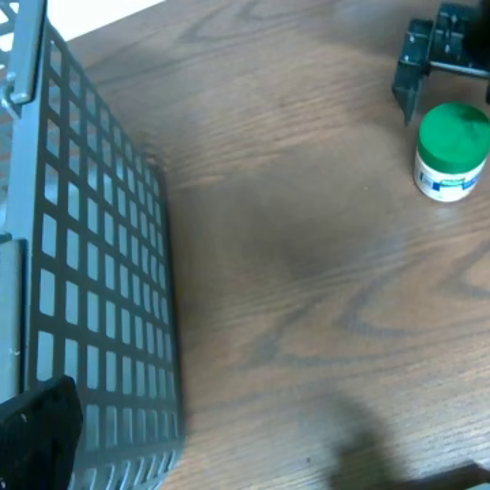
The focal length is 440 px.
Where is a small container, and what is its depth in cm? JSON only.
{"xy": [455, 134], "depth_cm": 39.9}
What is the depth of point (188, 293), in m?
0.487
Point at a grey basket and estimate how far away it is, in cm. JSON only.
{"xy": [17, 278], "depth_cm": 20.3}
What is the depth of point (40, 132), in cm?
25.0
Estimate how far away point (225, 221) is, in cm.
51.2
